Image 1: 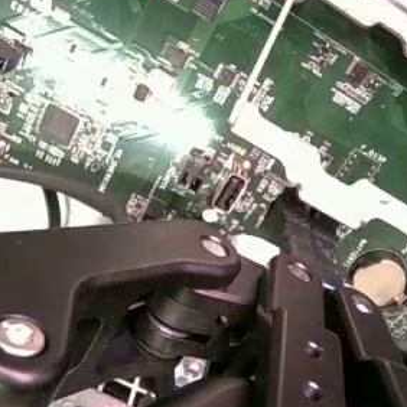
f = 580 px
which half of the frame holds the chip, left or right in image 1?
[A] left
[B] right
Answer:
[A]
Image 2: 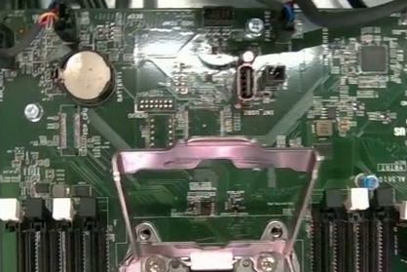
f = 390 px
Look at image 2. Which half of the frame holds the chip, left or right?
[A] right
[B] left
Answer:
[A]
